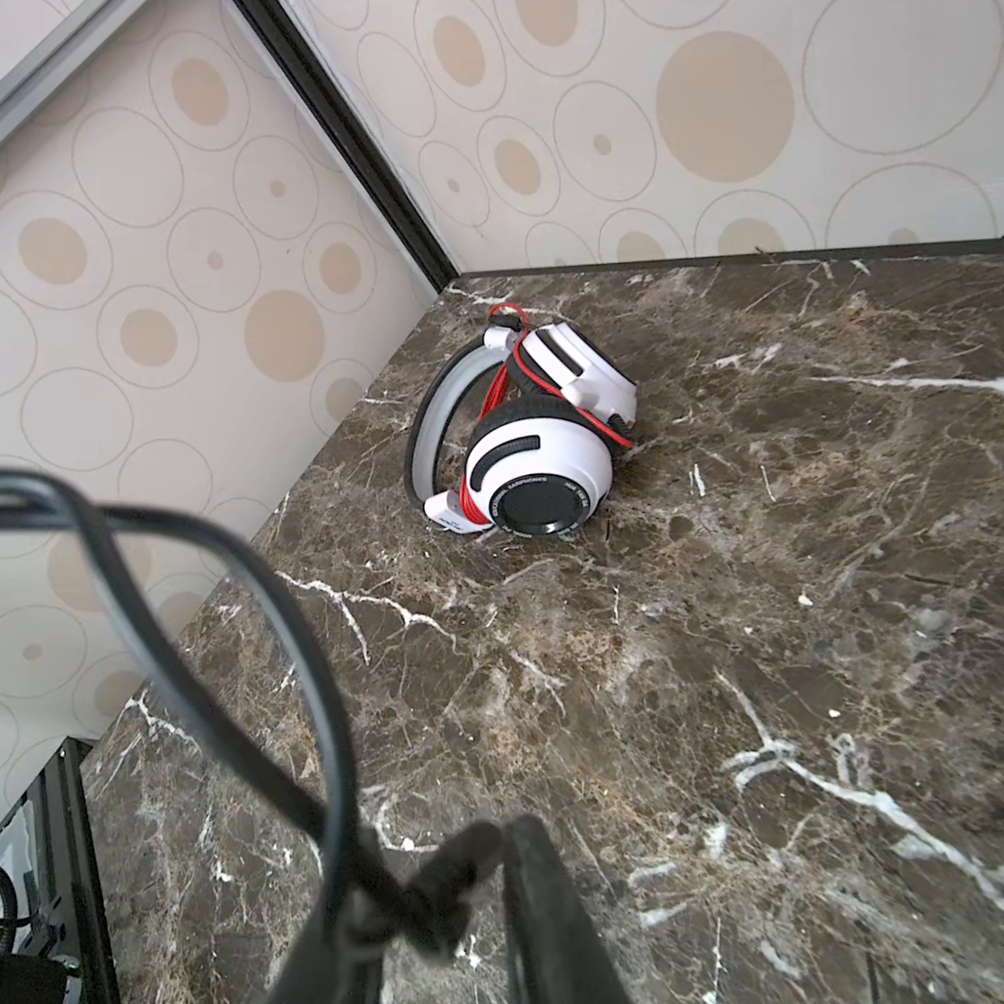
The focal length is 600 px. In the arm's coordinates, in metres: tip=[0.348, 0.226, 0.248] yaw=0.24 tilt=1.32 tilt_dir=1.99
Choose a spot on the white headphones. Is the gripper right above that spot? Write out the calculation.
White headphones: pixel (540, 466)
Where the gripper would land: (443, 854)
Gap right in the image ≈ -0.028 m, ignoring height (the point only appears right of the landing spot because of the viewpoint)
Gap up in the image ≈ 0.250 m
Image right, in the arm's axes = (cos(yaw), sin(yaw)) = (cos(0.24), sin(0.24)) = (0.971, 0.238)
Image up, in the arm's axes = (-sin(yaw), cos(yaw)) = (-0.238, 0.971)
Move = gap right × image right + gap up × image up = -0.028 × (0.971, 0.238) + 0.250 × (-0.238, 0.971) = (-0.087, 0.236) m
Goal = tip + move = (0.348, 0.226) + (-0.087, 0.236) = (0.261, 0.462) m
Distance to move = √((-0.087)² + 0.236²) = 0.252 m
Lined up (within 0.02 m)? 0.252 ≥ 0.02, so no
